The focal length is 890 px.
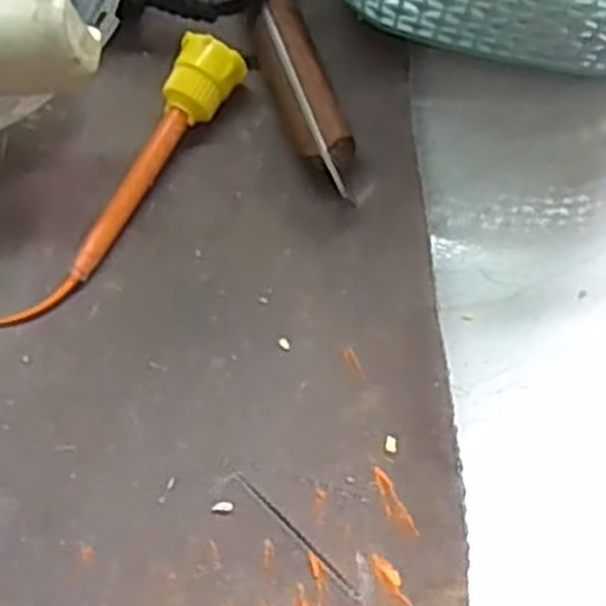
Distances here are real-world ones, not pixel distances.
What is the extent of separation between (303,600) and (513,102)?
5.62 inches

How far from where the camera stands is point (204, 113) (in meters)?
0.234

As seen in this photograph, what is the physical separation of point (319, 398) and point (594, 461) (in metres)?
0.067

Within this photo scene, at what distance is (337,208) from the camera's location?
23.0cm

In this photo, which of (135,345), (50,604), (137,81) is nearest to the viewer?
(50,604)

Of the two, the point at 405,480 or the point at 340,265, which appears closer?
the point at 405,480

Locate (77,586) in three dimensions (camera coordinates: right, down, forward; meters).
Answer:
(-0.050, 0.063, 0.197)

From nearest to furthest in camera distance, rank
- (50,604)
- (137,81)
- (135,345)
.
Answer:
1. (50,604)
2. (135,345)
3. (137,81)

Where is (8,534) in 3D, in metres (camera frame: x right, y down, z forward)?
(-0.067, 0.053, 0.202)

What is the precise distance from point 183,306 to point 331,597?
0.078m

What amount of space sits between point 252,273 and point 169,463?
2.03 inches

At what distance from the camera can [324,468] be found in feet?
0.674

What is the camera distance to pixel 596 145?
0.240 metres

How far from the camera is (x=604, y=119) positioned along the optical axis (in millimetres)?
242

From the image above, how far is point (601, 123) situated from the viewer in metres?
0.242

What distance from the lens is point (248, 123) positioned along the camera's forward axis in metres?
0.241

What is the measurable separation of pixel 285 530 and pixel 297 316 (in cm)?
5.2

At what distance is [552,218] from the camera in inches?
9.12

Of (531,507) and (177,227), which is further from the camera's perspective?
(177,227)

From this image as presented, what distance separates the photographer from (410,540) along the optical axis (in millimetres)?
198

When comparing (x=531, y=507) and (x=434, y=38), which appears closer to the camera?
(x=531, y=507)

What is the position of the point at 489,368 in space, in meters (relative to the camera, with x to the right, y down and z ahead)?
(0.046, 0.016, 0.218)

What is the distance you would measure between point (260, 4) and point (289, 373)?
9.8 cm
